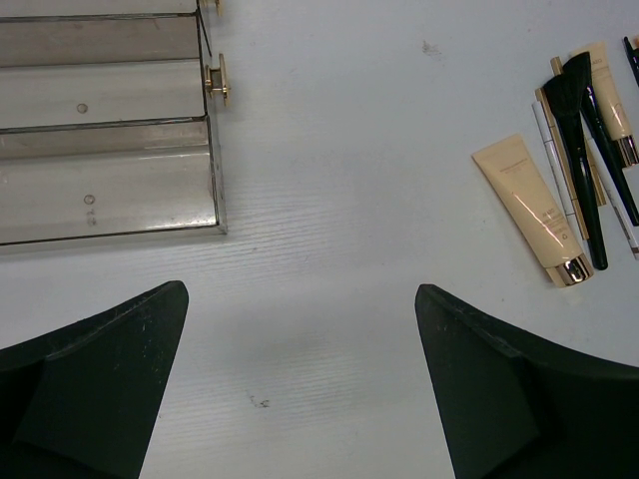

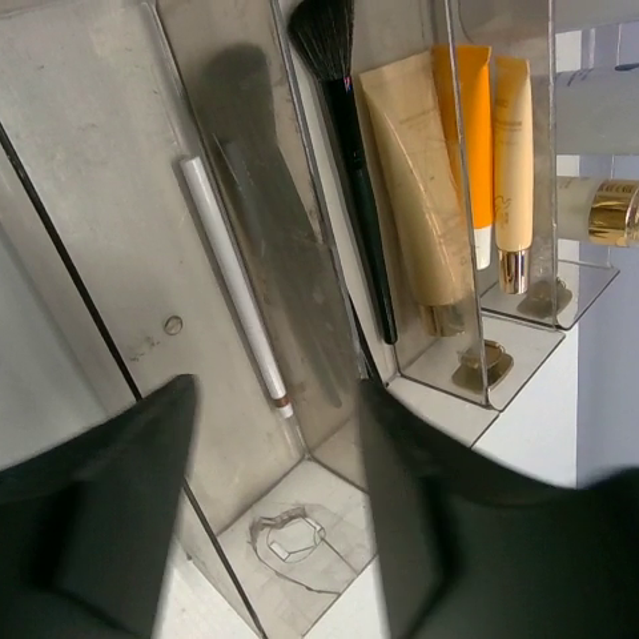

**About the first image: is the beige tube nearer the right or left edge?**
right

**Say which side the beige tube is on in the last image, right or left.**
right

